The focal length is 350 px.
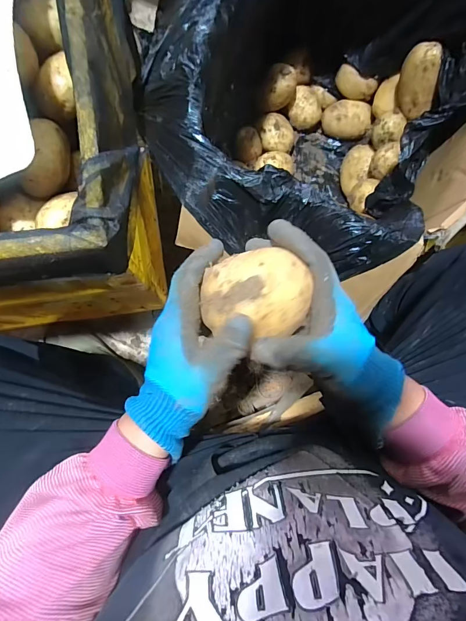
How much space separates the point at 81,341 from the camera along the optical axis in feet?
2.33

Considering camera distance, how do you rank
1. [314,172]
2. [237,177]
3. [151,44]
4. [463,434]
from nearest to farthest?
[463,434] → [237,177] → [151,44] → [314,172]

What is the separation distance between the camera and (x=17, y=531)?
0.28 m

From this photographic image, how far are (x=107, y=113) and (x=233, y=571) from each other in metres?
0.41

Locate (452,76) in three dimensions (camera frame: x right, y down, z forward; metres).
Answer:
(0.352, -0.376, 0.566)

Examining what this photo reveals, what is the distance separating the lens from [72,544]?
0.853ft

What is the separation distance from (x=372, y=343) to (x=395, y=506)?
0.402ft

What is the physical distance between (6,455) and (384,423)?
320 mm

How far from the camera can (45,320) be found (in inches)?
27.82

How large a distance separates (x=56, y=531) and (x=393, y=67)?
33.54 inches

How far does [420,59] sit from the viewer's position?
0.59 metres

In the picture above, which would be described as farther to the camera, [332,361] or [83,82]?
[83,82]

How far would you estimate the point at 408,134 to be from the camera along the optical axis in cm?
53.8

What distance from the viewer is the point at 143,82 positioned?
49.7 centimetres

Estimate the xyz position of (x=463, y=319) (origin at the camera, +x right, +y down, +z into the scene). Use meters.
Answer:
(0.227, 0.009, 0.349)

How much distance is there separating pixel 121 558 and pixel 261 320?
227 millimetres

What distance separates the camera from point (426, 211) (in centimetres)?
51.5

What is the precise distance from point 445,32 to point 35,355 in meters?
0.76

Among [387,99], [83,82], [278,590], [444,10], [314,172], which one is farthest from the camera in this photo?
[314,172]

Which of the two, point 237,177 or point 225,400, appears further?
point 225,400

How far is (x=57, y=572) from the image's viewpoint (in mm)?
253

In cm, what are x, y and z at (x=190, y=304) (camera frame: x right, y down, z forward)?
(-3.5, -0.4, 28.7)
